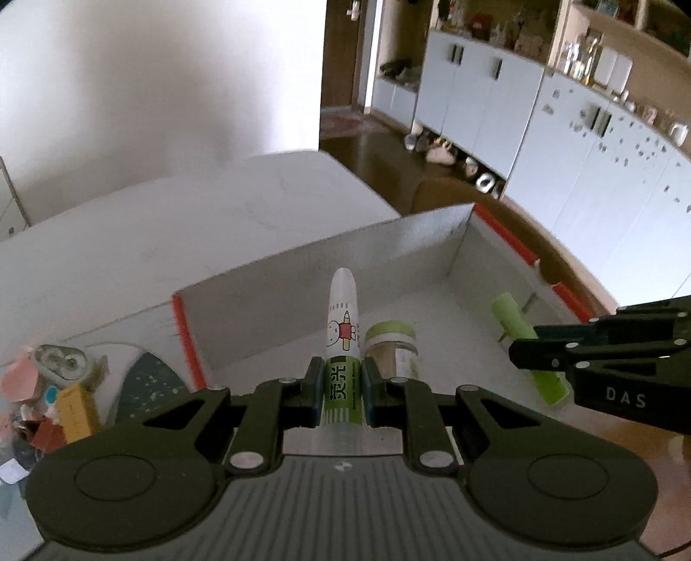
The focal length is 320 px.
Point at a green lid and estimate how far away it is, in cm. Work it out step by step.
Pixel: (392, 326)
Edge pixels: (366, 331), (412, 328)
Size in the image = √((412 − 366)² + (331 − 328)²) = 46 px
Actual size ≈ 3.8 cm
Depth = focal length × actual size ÷ size in the image = 320 × 3.8 ÷ 46 = 26.4 cm
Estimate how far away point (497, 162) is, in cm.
172.5
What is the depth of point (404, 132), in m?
2.42
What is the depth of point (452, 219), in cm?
27.7
